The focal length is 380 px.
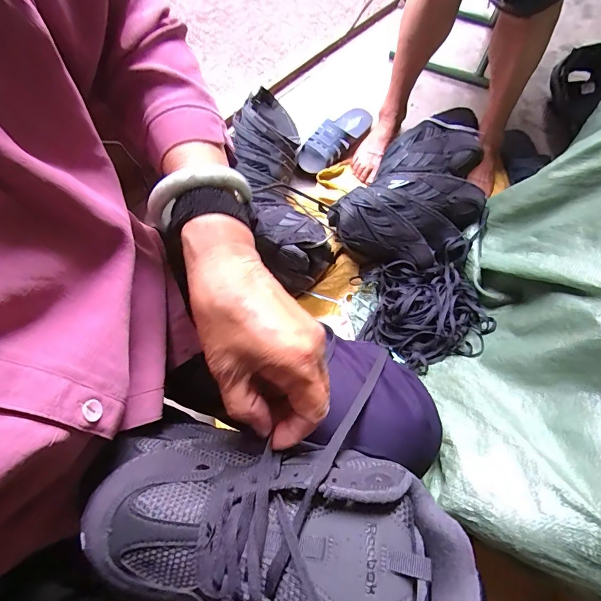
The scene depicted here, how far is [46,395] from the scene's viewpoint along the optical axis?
20.7 cm

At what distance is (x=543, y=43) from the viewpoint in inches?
27.51

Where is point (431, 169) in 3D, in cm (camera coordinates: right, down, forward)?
(26.0, -25.9, 74.5)

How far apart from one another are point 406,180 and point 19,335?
686mm

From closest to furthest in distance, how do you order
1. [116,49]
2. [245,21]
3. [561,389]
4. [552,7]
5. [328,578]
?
1. [328,578]
2. [116,49]
3. [561,389]
4. [552,7]
5. [245,21]

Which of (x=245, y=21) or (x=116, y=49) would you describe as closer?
(x=116, y=49)

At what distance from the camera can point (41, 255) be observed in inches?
8.54

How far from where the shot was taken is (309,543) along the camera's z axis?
0.721ft

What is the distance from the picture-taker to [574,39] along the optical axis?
46.44 inches

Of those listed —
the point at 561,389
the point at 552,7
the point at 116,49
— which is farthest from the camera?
the point at 552,7

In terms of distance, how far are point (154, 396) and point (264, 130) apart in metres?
0.677

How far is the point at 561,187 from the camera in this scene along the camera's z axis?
61.6 centimetres

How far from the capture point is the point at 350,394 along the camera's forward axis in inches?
11.63

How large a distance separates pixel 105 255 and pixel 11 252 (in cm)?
5.9

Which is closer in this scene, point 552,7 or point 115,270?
point 115,270

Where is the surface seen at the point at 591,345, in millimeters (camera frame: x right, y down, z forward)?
(387, 59, 499)

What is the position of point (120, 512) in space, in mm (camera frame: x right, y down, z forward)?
(-109, 127, 226)

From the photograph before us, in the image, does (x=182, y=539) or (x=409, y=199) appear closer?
(x=182, y=539)

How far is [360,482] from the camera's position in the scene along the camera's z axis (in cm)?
23.4

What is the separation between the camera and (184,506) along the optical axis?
0.234 metres

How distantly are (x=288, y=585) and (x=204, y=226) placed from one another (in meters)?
0.217

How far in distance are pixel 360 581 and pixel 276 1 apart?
1.481 m

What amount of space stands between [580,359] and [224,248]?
1.737 ft
